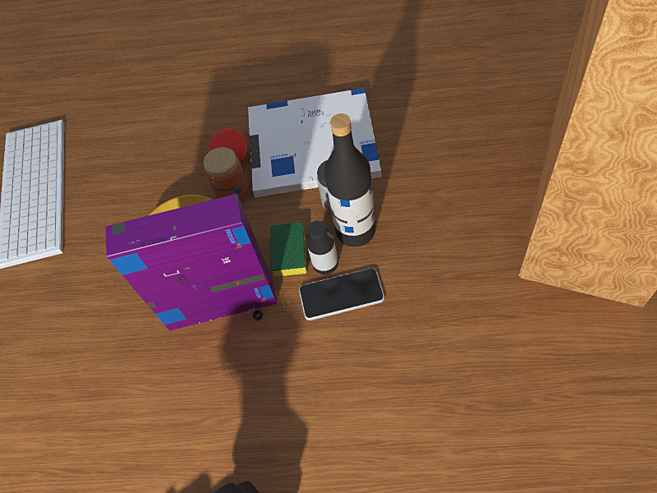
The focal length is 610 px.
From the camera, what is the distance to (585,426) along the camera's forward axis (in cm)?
93.0

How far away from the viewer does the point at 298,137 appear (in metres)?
1.261

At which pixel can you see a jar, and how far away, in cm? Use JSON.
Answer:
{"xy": [226, 173], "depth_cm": 113.1}

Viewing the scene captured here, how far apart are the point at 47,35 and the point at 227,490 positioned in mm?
1281

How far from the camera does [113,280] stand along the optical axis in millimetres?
1160

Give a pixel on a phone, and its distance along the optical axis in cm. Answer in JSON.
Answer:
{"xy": [341, 293], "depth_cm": 108.2}

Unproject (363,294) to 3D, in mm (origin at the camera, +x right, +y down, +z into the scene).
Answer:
(62, 85, 1076)

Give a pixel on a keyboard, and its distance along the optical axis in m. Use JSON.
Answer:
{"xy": [32, 194], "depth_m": 1.271}

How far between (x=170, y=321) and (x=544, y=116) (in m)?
0.840

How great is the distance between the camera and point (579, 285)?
3.361 ft

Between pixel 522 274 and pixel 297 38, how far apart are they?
2.583 ft

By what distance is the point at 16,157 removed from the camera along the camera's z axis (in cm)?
133.1

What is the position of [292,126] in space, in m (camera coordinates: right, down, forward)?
(-0.075, -0.253, 1.279)

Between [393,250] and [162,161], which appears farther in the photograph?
[162,161]

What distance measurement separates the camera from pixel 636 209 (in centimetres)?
81.8

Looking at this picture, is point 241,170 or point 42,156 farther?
point 42,156

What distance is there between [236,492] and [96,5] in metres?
1.332

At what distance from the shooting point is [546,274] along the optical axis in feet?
3.375

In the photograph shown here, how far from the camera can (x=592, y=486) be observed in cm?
88.6

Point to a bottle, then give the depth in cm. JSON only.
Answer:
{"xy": [322, 248], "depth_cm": 104.0}

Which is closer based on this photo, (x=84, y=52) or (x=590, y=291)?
(x=590, y=291)
